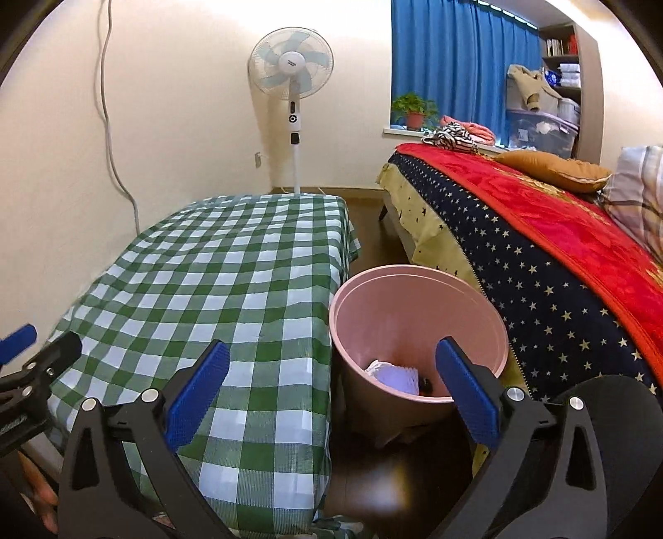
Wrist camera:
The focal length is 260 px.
The depth of pixel (395, 60) is 158 cm.
In the depth comparison of the bed near (539, 265) and the pink bin near (419, 307), the closer one is the bed.
The range from the camera to the pedestal fan near (292, 83) is 107 cm.
Measured from the camera, the closer of pixel (325, 462) and pixel (362, 252) is pixel (325, 462).
Measured from the camera, pixel (391, 297) is 42 cm away.
Between pixel (511, 302) and pixel (361, 161), the one more in the foreground is pixel (511, 302).
